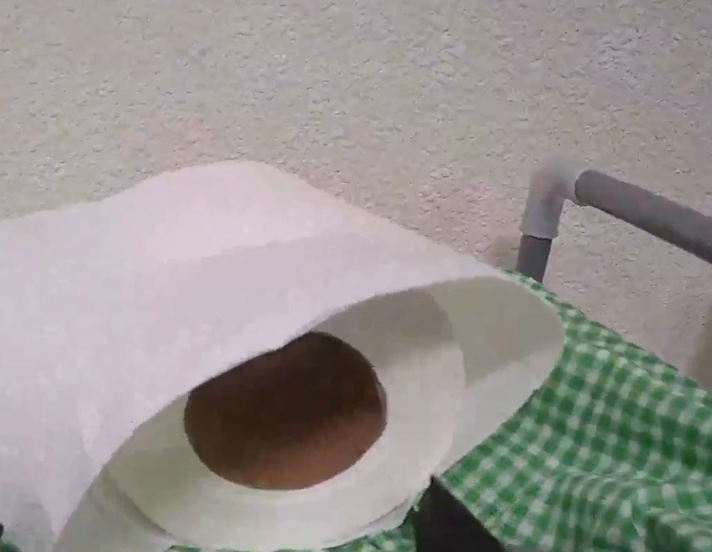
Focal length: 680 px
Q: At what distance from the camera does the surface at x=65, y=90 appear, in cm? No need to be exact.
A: 27cm
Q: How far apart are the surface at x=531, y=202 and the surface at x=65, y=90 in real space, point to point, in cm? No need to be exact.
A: 21cm
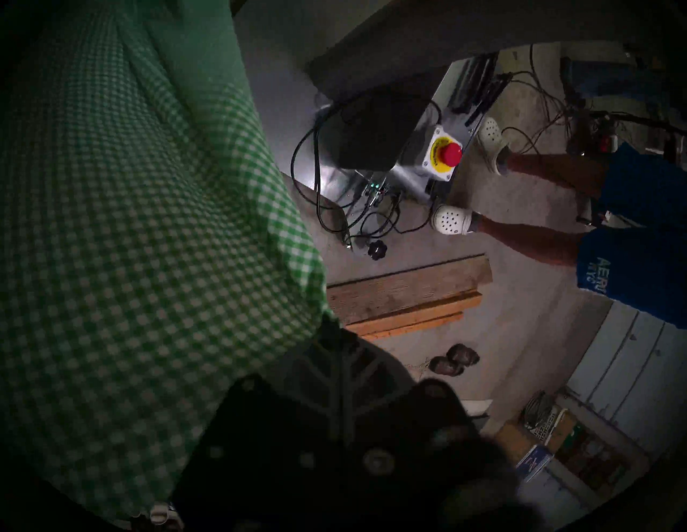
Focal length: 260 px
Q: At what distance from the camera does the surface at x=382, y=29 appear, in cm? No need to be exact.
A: 34cm
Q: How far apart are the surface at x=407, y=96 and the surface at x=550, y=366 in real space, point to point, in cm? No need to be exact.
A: 305cm
